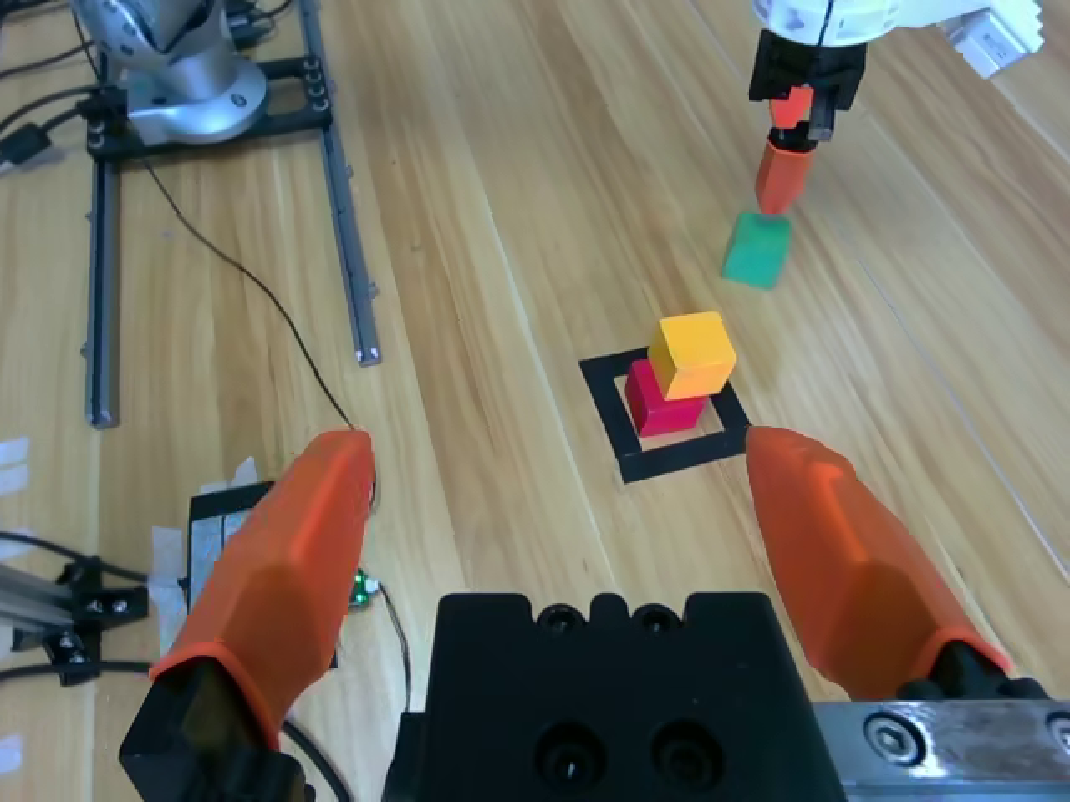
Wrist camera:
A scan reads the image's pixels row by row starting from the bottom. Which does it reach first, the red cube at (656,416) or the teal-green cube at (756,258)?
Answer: the red cube
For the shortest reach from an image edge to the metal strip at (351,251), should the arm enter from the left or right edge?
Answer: left
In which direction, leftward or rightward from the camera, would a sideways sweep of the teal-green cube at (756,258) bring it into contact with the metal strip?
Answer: leftward
